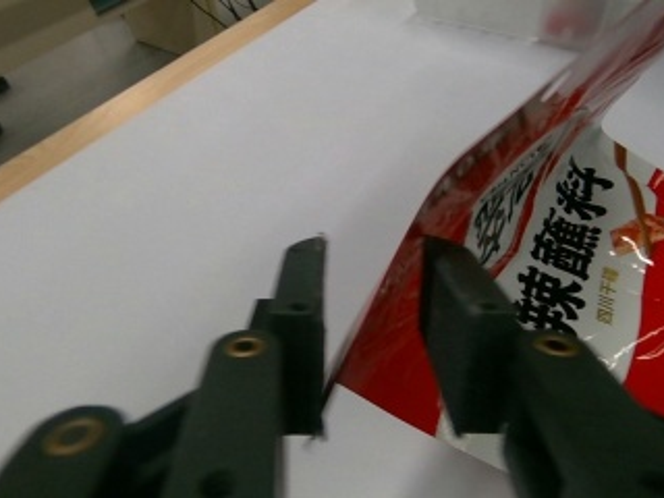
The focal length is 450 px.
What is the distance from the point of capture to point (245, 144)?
1.158 ft

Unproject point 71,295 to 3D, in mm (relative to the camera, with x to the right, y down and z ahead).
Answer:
(-161, 29, 275)

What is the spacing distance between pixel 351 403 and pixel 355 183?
15.2 cm

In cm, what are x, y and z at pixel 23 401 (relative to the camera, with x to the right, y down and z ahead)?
(-16.2, 8.0, 23.3)

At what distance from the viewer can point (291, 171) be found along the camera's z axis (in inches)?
12.83

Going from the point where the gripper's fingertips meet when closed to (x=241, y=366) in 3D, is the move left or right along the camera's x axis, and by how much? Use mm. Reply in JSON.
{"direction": "left", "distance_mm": 22}

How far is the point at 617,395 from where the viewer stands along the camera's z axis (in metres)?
0.060

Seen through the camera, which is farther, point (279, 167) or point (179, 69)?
point (179, 69)

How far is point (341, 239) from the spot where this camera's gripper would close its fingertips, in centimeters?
16.6

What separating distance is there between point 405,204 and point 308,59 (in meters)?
0.215

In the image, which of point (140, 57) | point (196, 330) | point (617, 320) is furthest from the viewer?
point (140, 57)

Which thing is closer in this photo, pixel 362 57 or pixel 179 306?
pixel 179 306

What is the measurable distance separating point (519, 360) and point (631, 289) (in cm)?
19.5

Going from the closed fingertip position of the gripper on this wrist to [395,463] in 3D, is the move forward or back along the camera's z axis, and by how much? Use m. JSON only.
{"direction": "forward", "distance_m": 0.080}

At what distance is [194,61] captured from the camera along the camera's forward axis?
1.619ft

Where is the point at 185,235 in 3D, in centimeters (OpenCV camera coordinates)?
(-9.7, -0.9, 29.7)

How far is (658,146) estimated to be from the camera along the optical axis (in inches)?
11.69

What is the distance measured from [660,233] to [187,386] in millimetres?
261

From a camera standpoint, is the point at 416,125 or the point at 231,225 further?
the point at 416,125

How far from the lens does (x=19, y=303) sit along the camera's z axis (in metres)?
0.276

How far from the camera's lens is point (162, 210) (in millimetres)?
315

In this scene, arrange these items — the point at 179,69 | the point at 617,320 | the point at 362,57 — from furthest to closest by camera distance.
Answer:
the point at 179,69 > the point at 362,57 > the point at 617,320

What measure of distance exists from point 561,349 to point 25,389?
0.267m

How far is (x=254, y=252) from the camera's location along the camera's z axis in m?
0.281

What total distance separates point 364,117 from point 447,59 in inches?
4.25

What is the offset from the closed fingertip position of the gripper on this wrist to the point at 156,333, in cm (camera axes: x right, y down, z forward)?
(-10.7, 3.9, 13.7)

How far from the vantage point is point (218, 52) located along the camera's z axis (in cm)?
49.7
